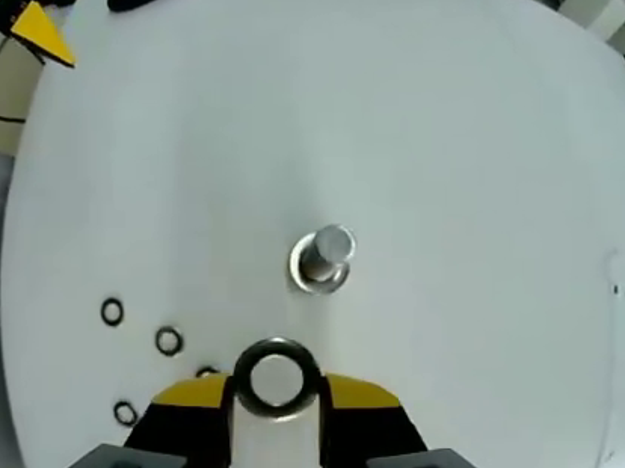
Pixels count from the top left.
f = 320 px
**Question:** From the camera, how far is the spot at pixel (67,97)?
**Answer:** About 20.5 centimetres.

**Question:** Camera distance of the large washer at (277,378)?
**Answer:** About 17.5 centimetres.

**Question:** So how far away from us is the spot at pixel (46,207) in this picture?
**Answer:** About 18.0 centimetres.

